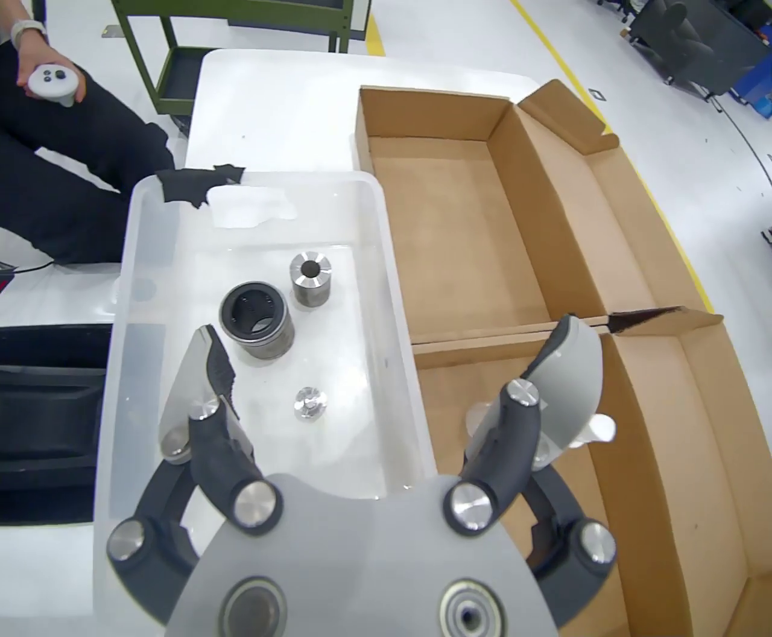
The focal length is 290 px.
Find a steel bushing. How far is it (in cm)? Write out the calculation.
Pixel: (310, 282)
Edge pixels: (291, 279), (331, 279)
Size in pixels = 331 − 291 = 40 px
Real size ≈ 3.5 cm
Distance = focal length × real size / size in pixels = 290 × 3.5 / 40 = 25.4 cm
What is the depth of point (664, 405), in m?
0.266
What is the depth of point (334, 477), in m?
0.253
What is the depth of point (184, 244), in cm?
28.8
